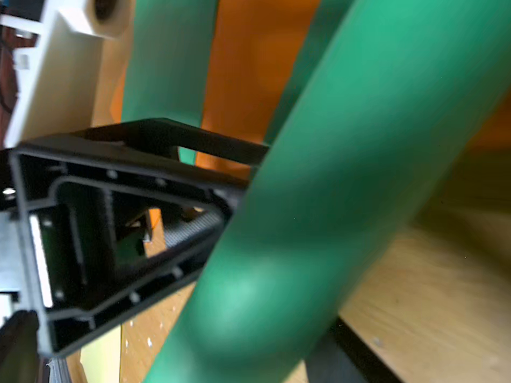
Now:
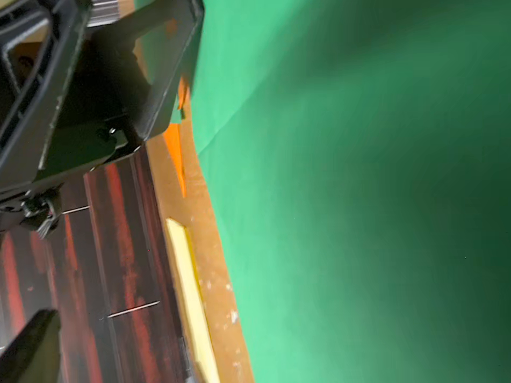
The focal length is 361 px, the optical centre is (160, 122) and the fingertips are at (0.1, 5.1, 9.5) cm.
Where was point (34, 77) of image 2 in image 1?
[170, 269]
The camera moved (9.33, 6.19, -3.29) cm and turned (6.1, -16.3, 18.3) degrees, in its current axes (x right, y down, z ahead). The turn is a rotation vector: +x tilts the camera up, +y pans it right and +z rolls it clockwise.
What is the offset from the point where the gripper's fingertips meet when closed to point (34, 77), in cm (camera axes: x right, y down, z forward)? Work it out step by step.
In image 1: (170, 269)
Lens distortion: small
Without the rotation = (170, 269) rotated by (-6.1, 16.3, -18.3) degrees = (338, 299)
Disparity in x = 338 − 34 = 304 px
Pixels from centre = 338 − 160 = 178 px
Depth = (focal length × move right − pixels from centre × move ahead) / disparity = (361 × 9.33 − 178 × (-3.29)) / 304 = (3368.13 − (-585.62)) / 304 = 3953.75 / 304 = 13.0 cm
Right of the camera = (x − centre x) × depth / focal length = (34 − 160) × 13.0 / 361 = -4.5 cm
Down from the camera = (y − centre y) × depth / focal length = (77 − 122) × 13.0 / 361 = -1.6 cm
Offset = (right, down, depth) − fingertips = (-4.5, -1.6, 13.0) − (0.1, 5.1, 9.5) = (-4.6, -6.7, 3.5) cm
Between the fingers? no
